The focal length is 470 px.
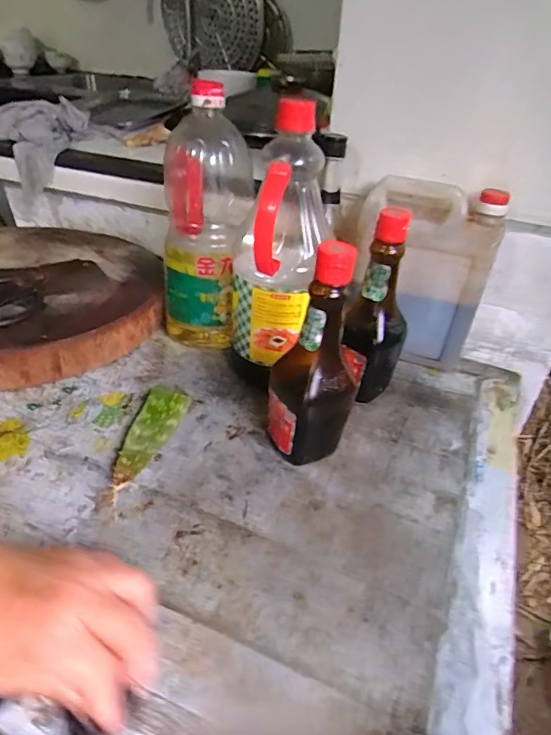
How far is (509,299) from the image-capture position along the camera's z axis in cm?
60.6

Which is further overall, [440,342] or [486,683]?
[440,342]

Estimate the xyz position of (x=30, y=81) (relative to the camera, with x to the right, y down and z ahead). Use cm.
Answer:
(-74.9, -87.5, 143.8)

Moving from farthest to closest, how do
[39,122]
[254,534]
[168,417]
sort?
[39,122]
[168,417]
[254,534]

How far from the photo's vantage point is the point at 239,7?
4.461ft

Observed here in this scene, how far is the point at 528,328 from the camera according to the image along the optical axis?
619 millimetres

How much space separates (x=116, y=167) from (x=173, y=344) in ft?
1.024

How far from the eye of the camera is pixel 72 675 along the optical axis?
0.840 ft

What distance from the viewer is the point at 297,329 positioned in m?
0.496

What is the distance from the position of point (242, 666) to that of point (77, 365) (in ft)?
1.172

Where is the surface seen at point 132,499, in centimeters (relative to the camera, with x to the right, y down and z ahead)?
(-12.3, 11.4, 40.3)

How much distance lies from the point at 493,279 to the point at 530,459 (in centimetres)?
105.2

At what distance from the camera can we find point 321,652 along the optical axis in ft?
1.032

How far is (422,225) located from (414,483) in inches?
11.62

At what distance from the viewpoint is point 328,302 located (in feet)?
1.241

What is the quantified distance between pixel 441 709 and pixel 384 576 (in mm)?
89

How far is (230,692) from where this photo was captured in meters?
0.294

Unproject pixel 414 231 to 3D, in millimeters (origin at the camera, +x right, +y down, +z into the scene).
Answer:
(160, -157, 540)

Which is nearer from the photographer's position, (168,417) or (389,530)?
(389,530)

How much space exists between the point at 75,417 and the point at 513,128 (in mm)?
883

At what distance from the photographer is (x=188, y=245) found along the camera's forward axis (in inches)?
20.67

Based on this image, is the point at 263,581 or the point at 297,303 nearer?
the point at 263,581

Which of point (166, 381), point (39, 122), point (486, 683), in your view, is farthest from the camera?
point (39, 122)
